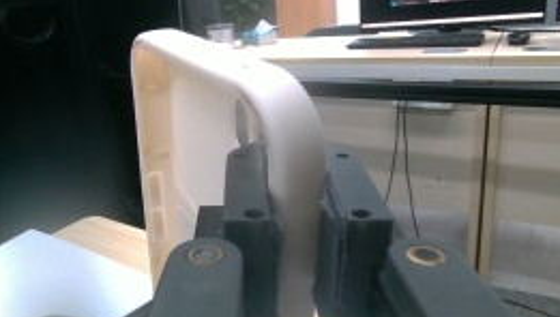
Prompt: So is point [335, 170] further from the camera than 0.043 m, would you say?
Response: yep

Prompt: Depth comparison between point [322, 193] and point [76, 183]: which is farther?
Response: Point [76, 183], it's more distant.

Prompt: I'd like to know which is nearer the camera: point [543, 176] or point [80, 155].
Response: The nearer one is point [543, 176].

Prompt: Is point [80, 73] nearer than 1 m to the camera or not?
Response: nope

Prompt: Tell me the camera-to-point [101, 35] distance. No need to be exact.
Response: Roughly 1.5 m.

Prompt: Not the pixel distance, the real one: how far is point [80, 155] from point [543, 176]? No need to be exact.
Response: It's about 1.5 m.

